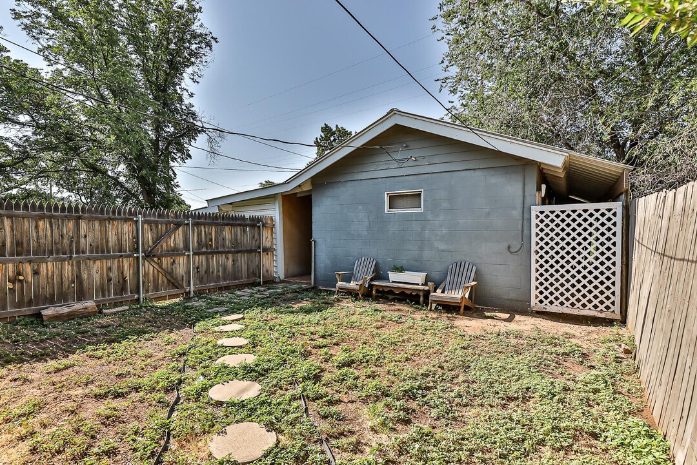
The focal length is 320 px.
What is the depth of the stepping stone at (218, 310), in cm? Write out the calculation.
Endpoints: (206, 310), (227, 309)
Actual size ≈ 38.5 cm
Size in the image = √((227 − 206)² + (310 − 309)²) = 21 px
Distance from the camera = focal length × actual size / size in the image = 320 × 38.5 / 21 = 586.7 cm
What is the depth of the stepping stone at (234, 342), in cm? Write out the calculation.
Endpoints: (216, 342), (248, 341)
Actual size ≈ 39.3 cm
Size in the image = √((248 − 216)² + (342 − 341)²) = 32 px
Distance from the camera = focal length × actual size / size in the image = 320 × 39.3 / 32 = 393.0 cm
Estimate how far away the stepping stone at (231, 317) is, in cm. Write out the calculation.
Endpoints: (220, 318), (244, 316)
Actual size ≈ 38.2 cm
Size in the image = √((244 − 220)² + (318 − 316)²) = 24 px
Distance from the camera = focal length × actual size / size in the image = 320 × 38.2 / 24 = 509.3 cm
